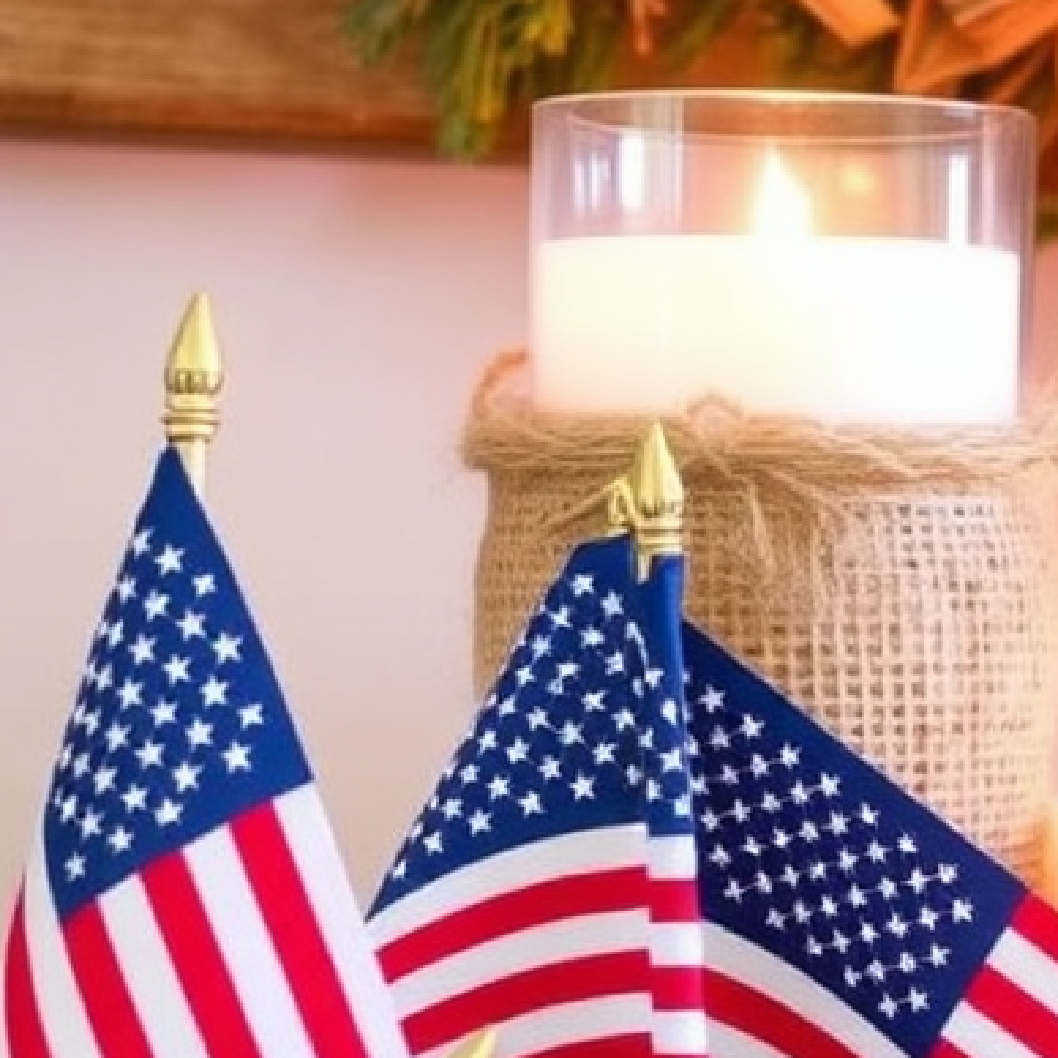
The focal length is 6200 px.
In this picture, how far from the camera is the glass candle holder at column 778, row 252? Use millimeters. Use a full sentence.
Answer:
The glass candle holder at column 778, row 252 has a depth from the camera of 988 mm.
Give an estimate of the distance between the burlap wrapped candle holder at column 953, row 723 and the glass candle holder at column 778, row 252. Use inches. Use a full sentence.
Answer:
A string stretched from the burlap wrapped candle holder at column 953, row 723 to the glass candle holder at column 778, row 252 would measure 3.2 in.
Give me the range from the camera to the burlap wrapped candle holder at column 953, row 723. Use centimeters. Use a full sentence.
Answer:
Seen from the camera, the burlap wrapped candle holder at column 953, row 723 lies at a depth of 99.4 cm.
